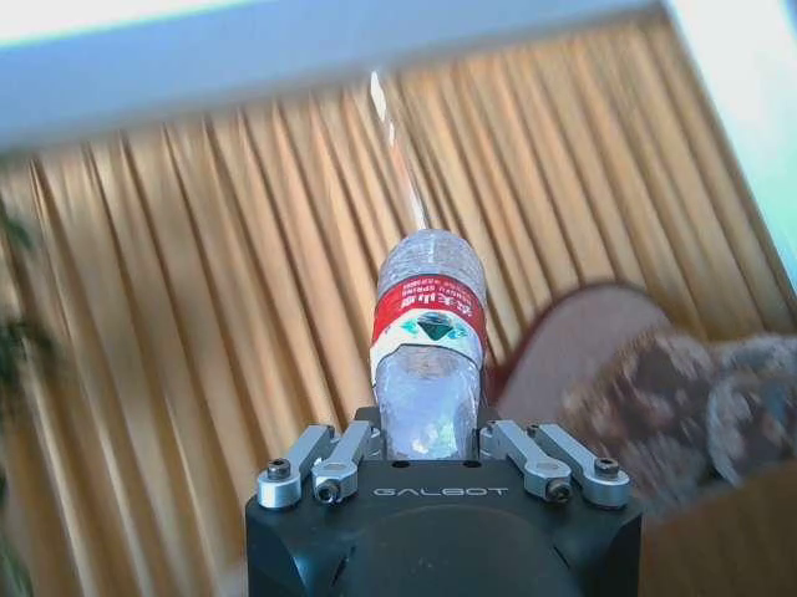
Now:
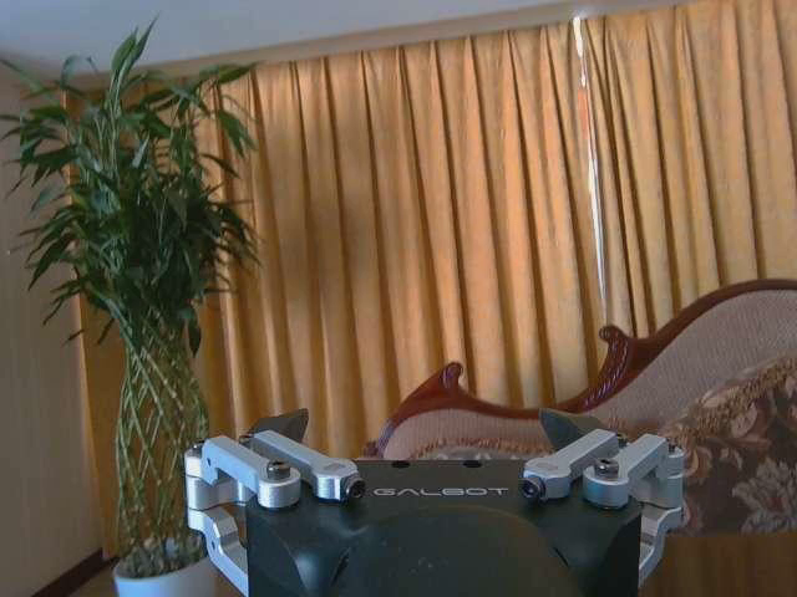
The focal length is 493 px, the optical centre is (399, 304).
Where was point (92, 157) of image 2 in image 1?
out of view
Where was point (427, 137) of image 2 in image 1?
[251, 205]
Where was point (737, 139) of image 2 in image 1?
[532, 168]
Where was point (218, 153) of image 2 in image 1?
[5, 257]
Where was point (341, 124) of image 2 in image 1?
[155, 205]
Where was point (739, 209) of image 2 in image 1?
[549, 227]
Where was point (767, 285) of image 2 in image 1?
[587, 286]
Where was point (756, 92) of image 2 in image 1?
[536, 128]
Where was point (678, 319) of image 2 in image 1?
[523, 333]
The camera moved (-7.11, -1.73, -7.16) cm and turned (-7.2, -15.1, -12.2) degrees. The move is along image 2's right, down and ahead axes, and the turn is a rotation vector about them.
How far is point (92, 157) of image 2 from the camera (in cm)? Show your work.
Same point in image 1: out of view, so can't triangulate
Estimated depth ≈ 157.0 cm
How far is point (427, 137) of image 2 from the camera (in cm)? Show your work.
Same point in image 1: (251, 205)
Lens distortion: small
Without the rotation = (251, 205) rotated by (7.2, 15.1, 12.2) degrees = (412, 128)
Shift in x = 412 − 427 = -15 px
Pixels from centre = 412 − 399 = 13 px
Depth = (focal length × move right − pixels from centre × move ahead) / shift = (493 × (-7.11) − 13 × (-7.16)) / (-15) = (-3505.23 − (-93.08)) / (-15) = -3412.15 / (-15) = 227.5 cm
